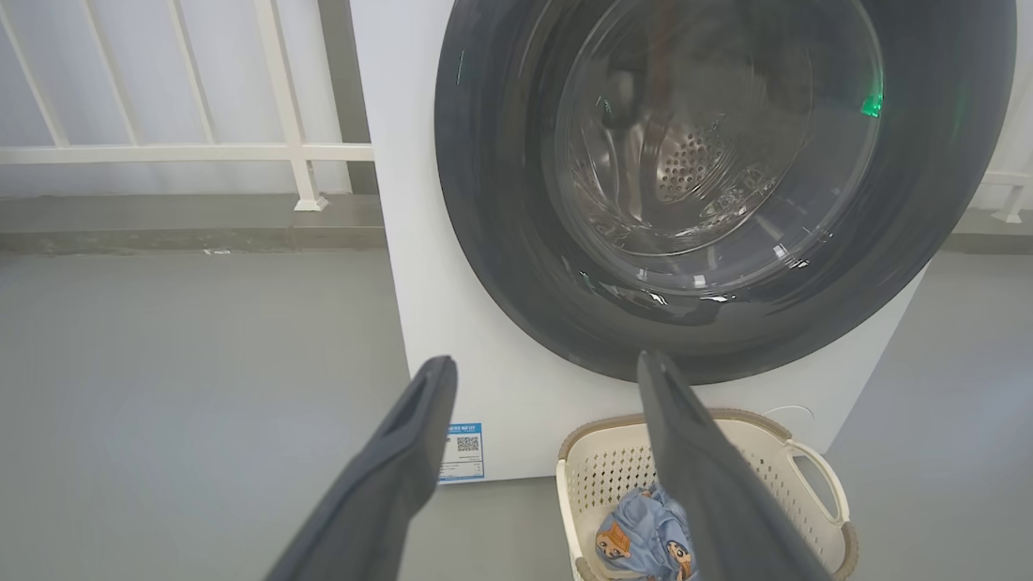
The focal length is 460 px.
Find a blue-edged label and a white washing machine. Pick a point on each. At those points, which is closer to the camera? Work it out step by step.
Blue-edged label: at (462, 467), depth: about 58.4 cm
White washing machine: at (687, 132), depth: about 45.4 cm
Depths: 45.4 < 58.4
Closer: white washing machine
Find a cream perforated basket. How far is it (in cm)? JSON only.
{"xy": [603, 467], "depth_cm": 58.4}
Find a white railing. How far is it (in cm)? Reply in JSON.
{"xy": [295, 151], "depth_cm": 108.1}
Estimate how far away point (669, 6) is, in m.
0.366
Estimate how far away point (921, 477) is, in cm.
67.5
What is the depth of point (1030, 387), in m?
0.861
